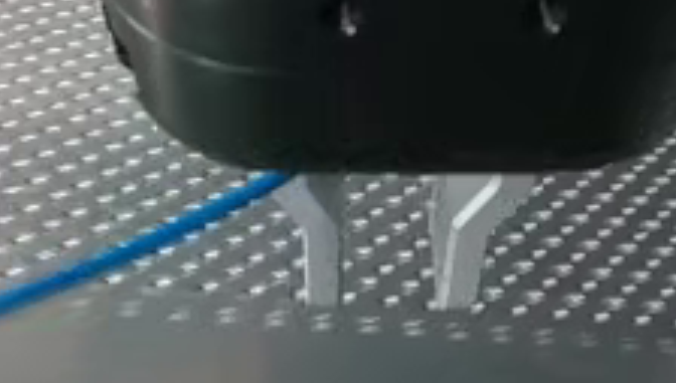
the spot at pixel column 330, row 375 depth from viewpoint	14 inches
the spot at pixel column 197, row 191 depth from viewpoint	17 inches
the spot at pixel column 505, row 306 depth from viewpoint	16 inches
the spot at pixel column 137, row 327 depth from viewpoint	14 inches
